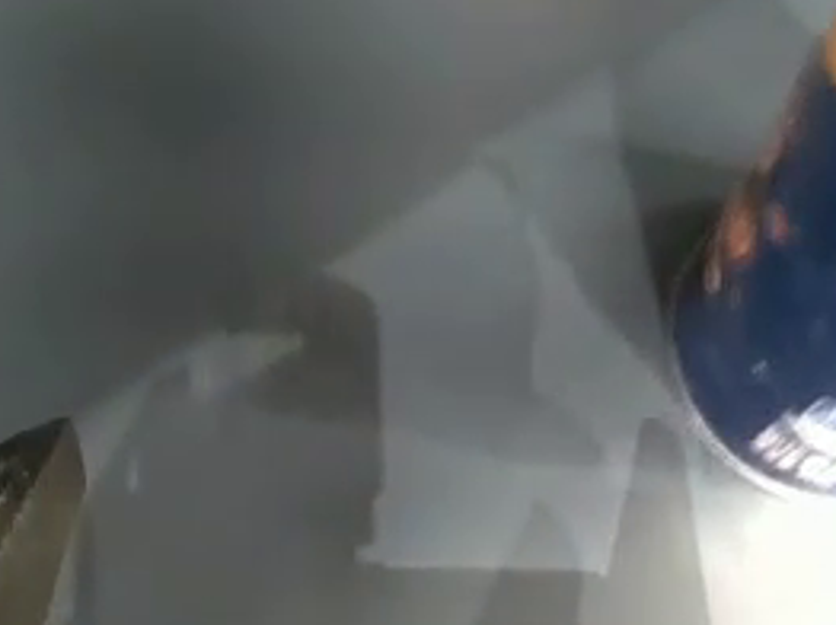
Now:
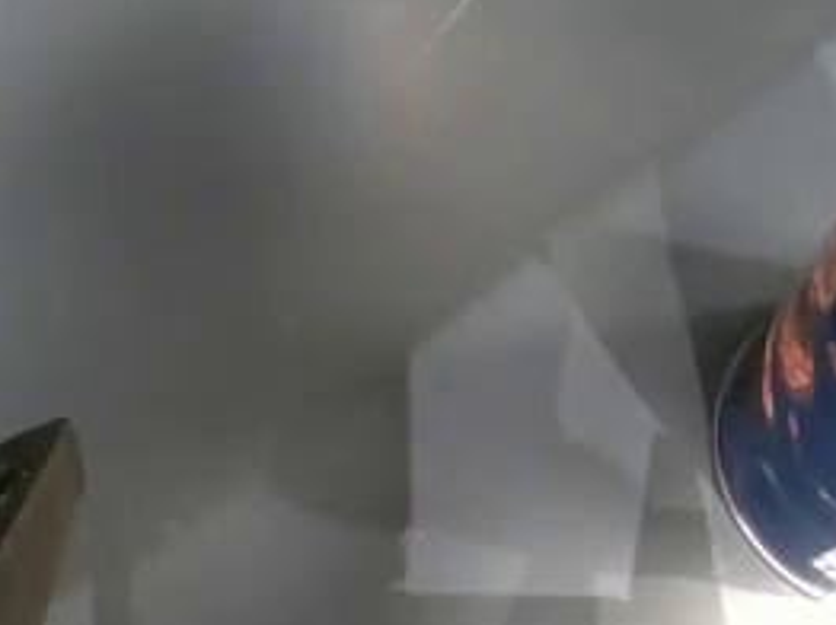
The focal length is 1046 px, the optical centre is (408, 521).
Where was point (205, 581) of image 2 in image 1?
[336, 336]
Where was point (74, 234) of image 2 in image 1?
[208, 0]
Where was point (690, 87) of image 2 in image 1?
out of view
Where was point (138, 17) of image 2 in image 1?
out of view
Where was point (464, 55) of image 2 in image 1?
out of view
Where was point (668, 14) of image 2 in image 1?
out of view
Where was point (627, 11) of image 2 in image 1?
out of view
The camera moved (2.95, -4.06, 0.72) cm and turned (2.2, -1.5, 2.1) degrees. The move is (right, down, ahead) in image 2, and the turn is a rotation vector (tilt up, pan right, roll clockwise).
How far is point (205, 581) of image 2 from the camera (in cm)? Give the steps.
In image 1: (336, 336)
Lens distortion: small
Corrected for the turn = (336, 336) rotated by (-2.2, 1.5, -2.1) degrees = (358, 380)
Shift in y = 380 - 581 = -201 px
Pixels from centre = 380 - 521 = -141 px
Depth = (focal length * move down - pixels from centre * move ahead) / shift = (1046 * (-4.06) - (-141) * 0.72) / (-201) = (-4246.76 - (-101.52)) / (-201) = -4145.24 / (-201) = 20.6 cm
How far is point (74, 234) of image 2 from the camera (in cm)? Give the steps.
In image 1: (208, 0)
Lens distortion: small
Corrected for the turn = (208, 0) rotated by (-2.2, 1.5, -2.1) degrees = (222, 59)
Shift in y = 59 - 234 = -175 px
Pixels from centre = 59 - 521 = -462 px
Depth = (focal length * move down - pixels from centre * move ahead) / shift = (1046 * (-4.06) - (-462) * 0.72) / (-175) = (-4246.76 - (-332.64)) / (-175) = -3914.12 / (-175) = 22.4 cm
